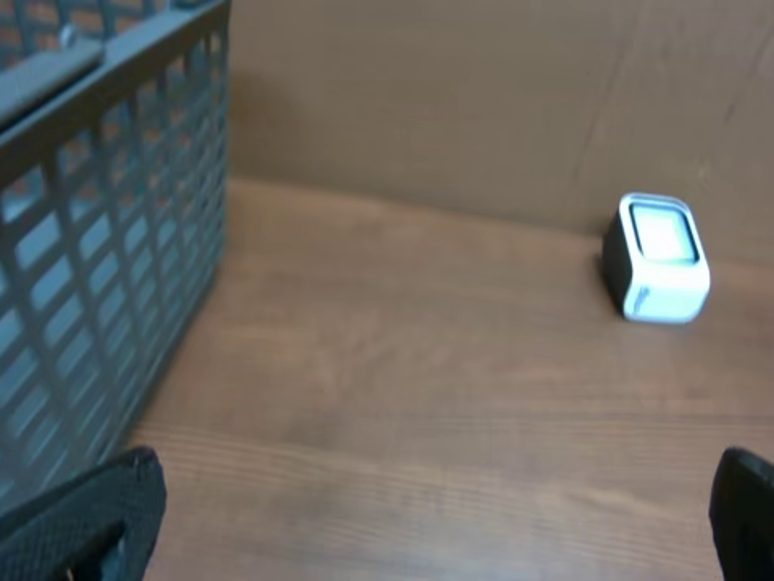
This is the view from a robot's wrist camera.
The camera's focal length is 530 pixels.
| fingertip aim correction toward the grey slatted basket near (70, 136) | left 14.5 centimetres; up 3.7 centimetres |
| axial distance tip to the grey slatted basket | 14.5 centimetres |
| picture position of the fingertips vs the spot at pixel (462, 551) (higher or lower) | higher |
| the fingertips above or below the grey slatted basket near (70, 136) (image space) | below |
